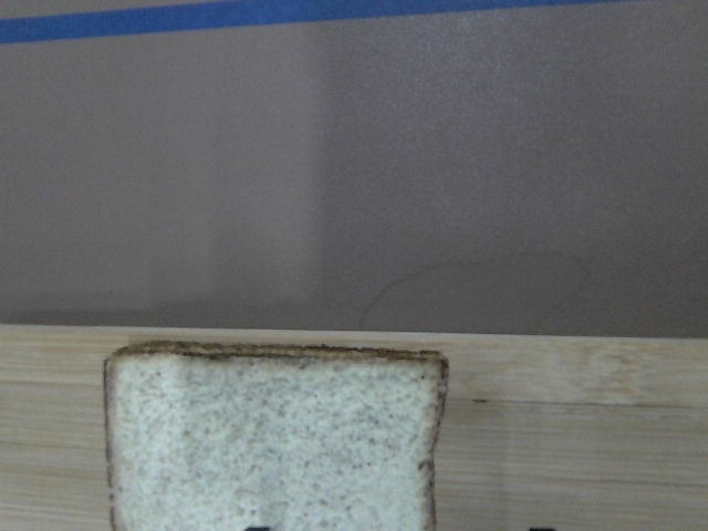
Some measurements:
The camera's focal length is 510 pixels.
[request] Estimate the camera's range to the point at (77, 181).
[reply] The camera is 20.6cm from the point at (77, 181).
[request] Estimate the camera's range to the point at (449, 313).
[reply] The camera is 18.0cm from the point at (449, 313).
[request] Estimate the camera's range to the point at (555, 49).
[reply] The camera is 17.6cm from the point at (555, 49).
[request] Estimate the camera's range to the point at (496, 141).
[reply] The camera is 17.9cm from the point at (496, 141).
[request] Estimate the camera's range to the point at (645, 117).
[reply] The camera is 17.1cm from the point at (645, 117).
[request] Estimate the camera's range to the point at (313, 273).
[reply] The camera is 18.9cm from the point at (313, 273).
